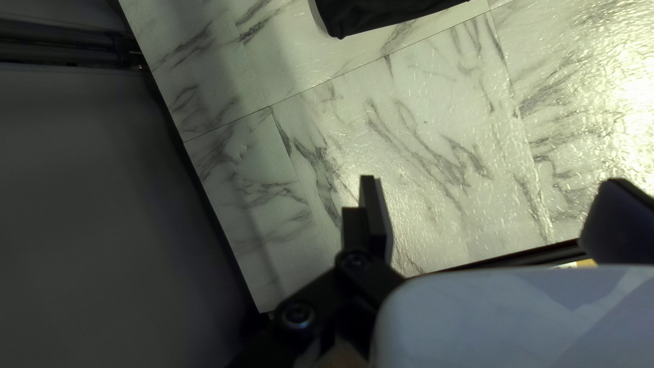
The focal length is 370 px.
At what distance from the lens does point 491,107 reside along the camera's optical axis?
460mm

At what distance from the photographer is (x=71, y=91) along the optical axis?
456 millimetres

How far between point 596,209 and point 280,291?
521mm

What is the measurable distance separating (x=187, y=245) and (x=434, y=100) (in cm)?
40.8

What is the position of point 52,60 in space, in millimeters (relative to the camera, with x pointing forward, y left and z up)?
(442, 332, 159)

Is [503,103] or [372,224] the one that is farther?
[503,103]

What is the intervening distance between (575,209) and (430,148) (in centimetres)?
19.6

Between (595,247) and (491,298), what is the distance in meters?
0.099

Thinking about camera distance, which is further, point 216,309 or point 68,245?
point 216,309

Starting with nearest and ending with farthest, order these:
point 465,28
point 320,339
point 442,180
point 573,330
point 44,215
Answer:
point 573,330
point 320,339
point 44,215
point 465,28
point 442,180

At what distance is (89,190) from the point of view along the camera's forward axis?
1.437 ft

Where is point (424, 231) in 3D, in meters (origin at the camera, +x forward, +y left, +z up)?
(0.522, -0.136, -0.055)

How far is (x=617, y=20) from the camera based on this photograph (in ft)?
1.334

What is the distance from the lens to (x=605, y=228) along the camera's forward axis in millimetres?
135

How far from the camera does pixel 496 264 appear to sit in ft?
1.690

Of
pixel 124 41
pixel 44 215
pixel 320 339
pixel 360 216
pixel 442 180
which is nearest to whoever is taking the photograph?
pixel 320 339

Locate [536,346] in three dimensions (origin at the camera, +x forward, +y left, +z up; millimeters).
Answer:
(62, -35, -26)

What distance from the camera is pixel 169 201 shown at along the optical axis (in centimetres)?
54.5

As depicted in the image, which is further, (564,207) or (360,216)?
(564,207)

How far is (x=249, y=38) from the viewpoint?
1.664 feet

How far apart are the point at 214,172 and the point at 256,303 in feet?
0.759

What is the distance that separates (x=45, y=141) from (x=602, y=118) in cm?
63.9

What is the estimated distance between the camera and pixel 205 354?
1.705 ft
